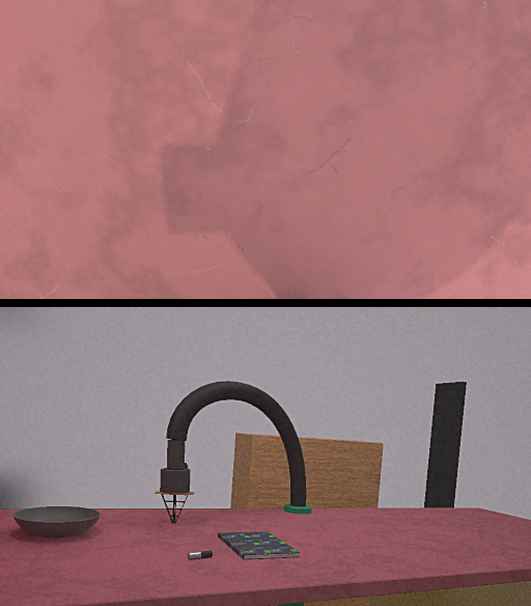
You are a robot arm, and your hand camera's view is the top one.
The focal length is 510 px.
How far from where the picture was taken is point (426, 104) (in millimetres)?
126

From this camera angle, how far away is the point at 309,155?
0.13 m

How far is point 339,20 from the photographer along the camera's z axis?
121mm

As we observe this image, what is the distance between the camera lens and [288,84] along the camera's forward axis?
12.6 cm

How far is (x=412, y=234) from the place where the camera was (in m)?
0.14

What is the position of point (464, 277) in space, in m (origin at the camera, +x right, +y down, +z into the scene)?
(0.060, 0.038, 0.142)

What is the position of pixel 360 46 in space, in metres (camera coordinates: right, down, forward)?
(0.023, -0.025, 0.122)

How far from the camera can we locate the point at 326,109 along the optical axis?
12.8cm

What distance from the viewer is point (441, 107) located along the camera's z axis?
12.6 cm

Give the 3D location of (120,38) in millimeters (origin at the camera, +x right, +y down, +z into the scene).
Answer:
(-37, -28, 124)

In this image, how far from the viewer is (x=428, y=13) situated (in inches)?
4.69

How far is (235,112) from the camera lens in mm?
129
